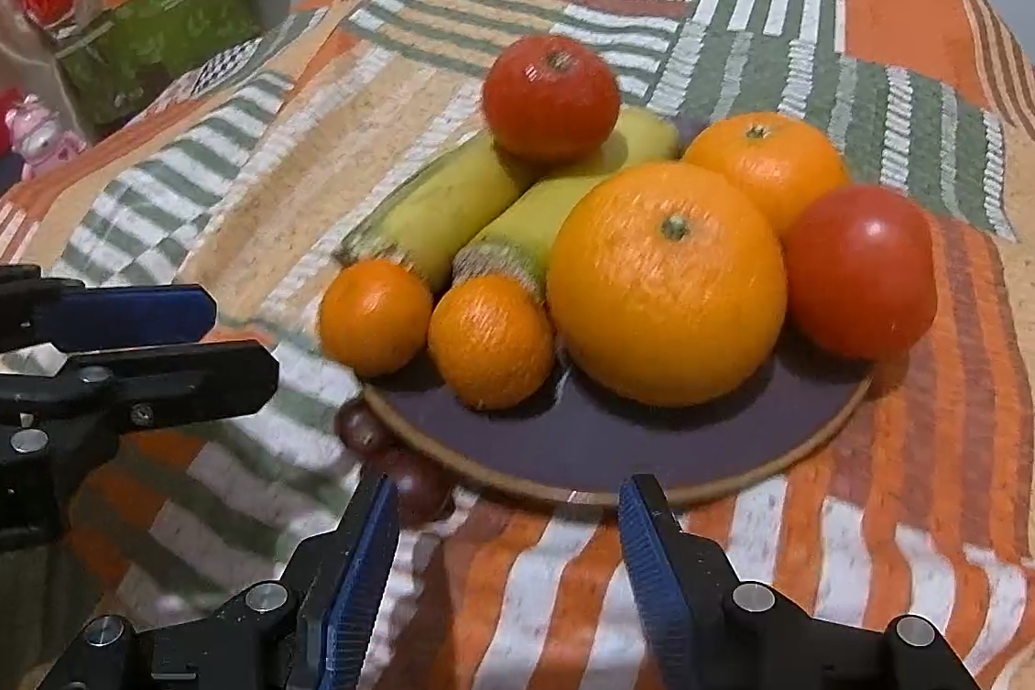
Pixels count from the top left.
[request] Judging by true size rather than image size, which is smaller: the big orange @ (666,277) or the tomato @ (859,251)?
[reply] tomato
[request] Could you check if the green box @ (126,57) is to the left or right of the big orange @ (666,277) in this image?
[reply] left
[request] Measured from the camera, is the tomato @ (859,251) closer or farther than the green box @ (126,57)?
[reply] closer
